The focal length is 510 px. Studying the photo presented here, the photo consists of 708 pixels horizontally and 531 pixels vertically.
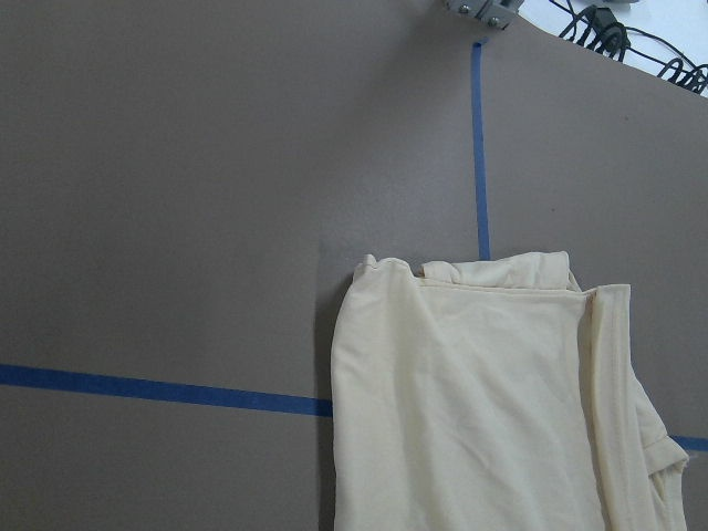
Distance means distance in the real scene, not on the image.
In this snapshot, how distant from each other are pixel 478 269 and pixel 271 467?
0.642 ft

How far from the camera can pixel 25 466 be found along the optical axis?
24.8 centimetres

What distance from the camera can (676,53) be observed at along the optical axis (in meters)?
0.821

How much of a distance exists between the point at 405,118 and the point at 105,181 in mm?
229

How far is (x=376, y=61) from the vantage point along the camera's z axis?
0.425 m

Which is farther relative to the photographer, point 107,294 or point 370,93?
point 370,93

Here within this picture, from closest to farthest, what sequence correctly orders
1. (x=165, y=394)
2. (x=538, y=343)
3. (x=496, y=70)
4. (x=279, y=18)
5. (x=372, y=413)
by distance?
1. (x=165, y=394)
2. (x=372, y=413)
3. (x=538, y=343)
4. (x=279, y=18)
5. (x=496, y=70)

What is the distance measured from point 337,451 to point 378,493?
0.033 meters

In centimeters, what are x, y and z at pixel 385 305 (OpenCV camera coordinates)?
(2.0, 2.4, 33.6)

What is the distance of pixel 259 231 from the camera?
336 millimetres

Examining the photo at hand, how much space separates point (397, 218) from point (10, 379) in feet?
0.841

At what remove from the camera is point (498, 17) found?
0.487m

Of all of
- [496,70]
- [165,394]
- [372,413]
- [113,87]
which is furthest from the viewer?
[496,70]

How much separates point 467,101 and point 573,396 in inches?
10.14

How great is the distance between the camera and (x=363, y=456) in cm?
30.2

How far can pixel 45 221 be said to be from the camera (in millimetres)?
289

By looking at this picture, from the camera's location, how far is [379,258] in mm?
365

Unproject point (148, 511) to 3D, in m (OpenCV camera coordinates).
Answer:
(-0.104, 0.123, 0.260)

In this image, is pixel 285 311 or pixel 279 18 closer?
pixel 285 311

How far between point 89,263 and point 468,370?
0.241 metres

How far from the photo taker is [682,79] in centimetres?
71.6

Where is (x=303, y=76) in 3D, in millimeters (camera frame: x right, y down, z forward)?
(-39, -146, 392)

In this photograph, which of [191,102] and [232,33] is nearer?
[191,102]
